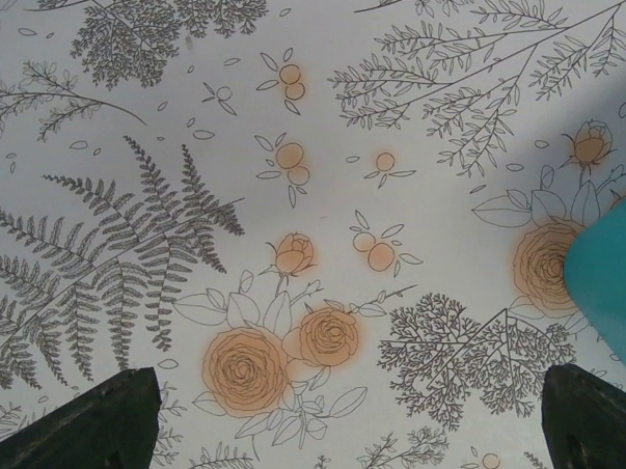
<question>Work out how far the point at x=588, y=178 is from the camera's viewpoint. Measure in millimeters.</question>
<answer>It's 188mm away.</answer>
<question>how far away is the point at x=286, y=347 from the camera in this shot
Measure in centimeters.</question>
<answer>It's roughly 20.3cm from the lens.</answer>
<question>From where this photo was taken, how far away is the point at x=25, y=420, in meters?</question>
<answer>I'd estimate 0.217m.</answer>
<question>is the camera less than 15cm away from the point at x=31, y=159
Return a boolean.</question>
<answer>false</answer>
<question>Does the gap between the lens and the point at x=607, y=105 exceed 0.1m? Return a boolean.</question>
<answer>true</answer>
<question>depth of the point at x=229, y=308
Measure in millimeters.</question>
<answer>Its depth is about 206mm.</answer>
